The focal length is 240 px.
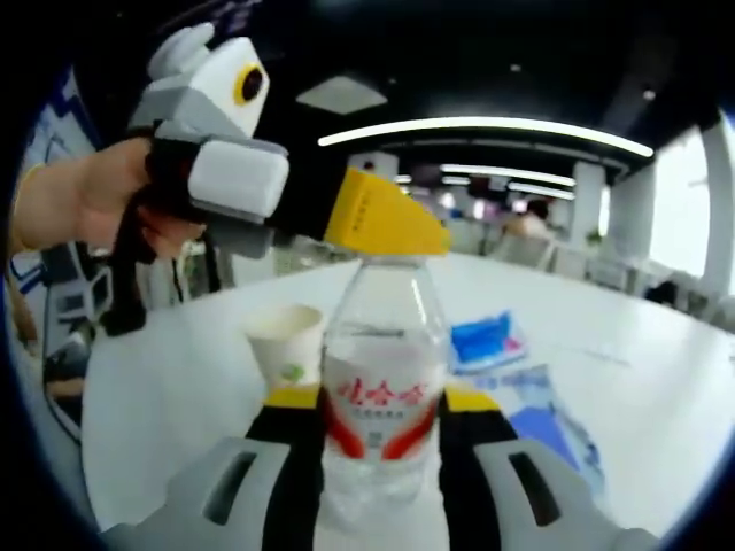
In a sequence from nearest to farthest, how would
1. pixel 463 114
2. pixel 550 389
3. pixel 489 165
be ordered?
pixel 550 389 → pixel 463 114 → pixel 489 165

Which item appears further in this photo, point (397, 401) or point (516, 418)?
point (516, 418)

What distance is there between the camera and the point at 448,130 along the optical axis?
432.7 cm

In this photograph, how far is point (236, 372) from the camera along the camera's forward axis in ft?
0.745

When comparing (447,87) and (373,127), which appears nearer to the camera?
(447,87)

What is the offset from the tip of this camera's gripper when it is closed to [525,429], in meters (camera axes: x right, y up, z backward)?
(0.116, -0.074, -0.026)

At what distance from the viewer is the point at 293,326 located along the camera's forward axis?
8.60 inches

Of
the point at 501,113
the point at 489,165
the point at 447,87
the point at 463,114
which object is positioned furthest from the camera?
the point at 489,165

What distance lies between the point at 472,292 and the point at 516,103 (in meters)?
3.276

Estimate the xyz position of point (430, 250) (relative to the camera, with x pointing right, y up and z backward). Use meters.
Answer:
(0.019, 0.011, -0.089)

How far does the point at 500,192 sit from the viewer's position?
2.872 metres

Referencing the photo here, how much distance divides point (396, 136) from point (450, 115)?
6.219 ft

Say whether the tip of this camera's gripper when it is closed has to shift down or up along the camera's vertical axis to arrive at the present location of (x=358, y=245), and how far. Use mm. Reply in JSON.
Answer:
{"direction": "up", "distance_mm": 67}

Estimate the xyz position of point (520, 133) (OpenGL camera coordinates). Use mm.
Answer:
(2890, 2990, -3686)

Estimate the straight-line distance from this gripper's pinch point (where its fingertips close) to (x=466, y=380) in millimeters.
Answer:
138

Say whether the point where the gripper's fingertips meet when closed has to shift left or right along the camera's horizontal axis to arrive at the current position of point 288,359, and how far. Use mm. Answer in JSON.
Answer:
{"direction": "left", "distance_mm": 82}

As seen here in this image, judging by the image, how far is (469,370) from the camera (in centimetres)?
25.3

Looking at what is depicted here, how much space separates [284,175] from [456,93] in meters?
3.474

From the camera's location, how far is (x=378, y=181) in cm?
7.4

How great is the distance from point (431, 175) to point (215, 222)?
386.1cm

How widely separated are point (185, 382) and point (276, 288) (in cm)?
31.8

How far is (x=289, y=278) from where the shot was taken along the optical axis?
1.835 ft

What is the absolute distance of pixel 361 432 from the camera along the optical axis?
3.02 inches

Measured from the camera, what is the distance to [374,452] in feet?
0.262

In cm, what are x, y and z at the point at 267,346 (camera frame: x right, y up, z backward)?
(-8.4, -5.0, -16.5)

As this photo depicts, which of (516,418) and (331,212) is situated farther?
(516,418)

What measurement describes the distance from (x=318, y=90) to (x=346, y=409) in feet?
11.309
